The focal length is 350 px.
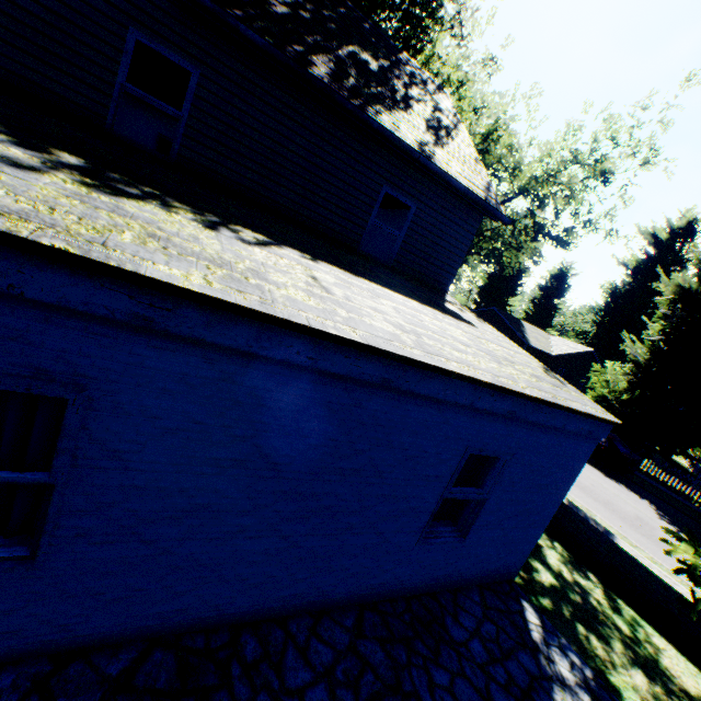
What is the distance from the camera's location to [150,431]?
106 inches

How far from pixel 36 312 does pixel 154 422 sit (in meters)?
1.04

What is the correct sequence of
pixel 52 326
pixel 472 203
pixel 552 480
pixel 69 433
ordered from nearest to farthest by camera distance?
pixel 52 326 < pixel 69 433 < pixel 552 480 < pixel 472 203

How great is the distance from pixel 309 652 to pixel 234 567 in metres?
1.39

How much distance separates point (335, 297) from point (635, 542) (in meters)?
12.7

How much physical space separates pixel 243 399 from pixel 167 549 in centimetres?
158

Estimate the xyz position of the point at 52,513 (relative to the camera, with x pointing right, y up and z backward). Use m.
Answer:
(-2.20, -1.20, -2.59)

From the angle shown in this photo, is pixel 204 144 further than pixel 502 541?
Yes

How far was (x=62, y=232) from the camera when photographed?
2.12 metres

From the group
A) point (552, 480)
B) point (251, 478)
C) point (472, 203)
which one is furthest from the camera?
point (472, 203)

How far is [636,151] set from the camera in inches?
634

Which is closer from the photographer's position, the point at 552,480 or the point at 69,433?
the point at 69,433

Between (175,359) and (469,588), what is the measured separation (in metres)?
6.03

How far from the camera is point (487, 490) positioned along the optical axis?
16.7ft

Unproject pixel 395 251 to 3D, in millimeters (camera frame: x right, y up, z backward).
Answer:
(1124, 2450, -8664)

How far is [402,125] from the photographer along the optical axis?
795 centimetres

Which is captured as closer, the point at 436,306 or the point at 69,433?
the point at 69,433

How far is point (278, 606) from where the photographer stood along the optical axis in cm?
404

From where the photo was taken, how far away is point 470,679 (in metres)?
4.34

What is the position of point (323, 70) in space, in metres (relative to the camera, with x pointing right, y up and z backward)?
(-0.52, 5.38, -6.74)

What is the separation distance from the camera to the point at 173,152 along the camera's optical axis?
241 inches

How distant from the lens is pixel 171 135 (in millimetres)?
13922

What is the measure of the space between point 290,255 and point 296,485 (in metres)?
2.78
